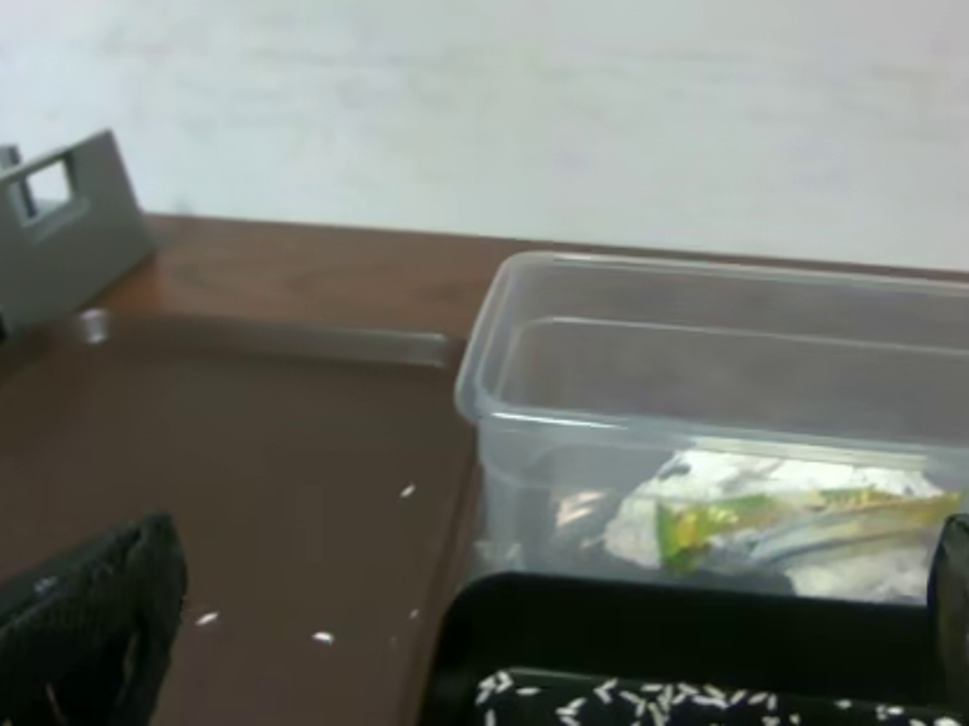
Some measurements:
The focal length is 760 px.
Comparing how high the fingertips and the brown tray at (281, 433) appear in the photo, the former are lower.
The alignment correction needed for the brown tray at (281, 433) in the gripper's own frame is 14 cm left and 16 cm down.
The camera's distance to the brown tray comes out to 40 cm.
